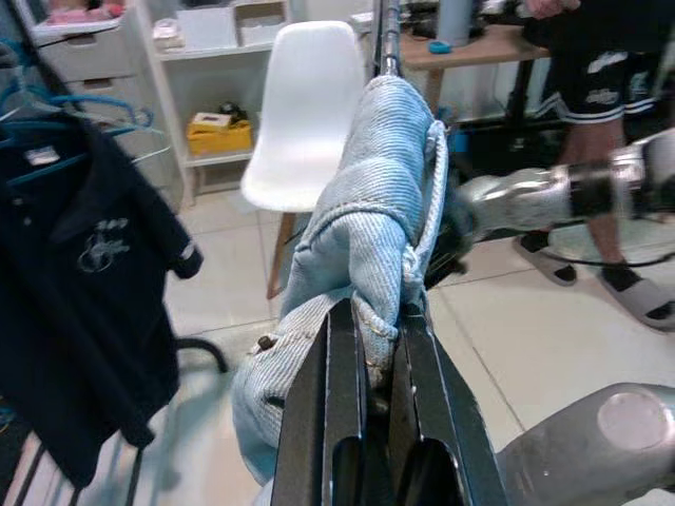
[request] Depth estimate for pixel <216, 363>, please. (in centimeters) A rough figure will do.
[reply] Estimated at 120cm.
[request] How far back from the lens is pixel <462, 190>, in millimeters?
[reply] I'd estimate 394mm.
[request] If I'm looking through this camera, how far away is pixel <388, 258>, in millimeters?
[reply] Roughly 90mm from the viewpoint.
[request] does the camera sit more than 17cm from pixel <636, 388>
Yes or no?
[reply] Yes.
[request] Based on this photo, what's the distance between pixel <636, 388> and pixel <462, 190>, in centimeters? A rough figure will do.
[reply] Looks like 26cm.
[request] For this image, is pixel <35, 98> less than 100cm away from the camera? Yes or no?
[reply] Yes.
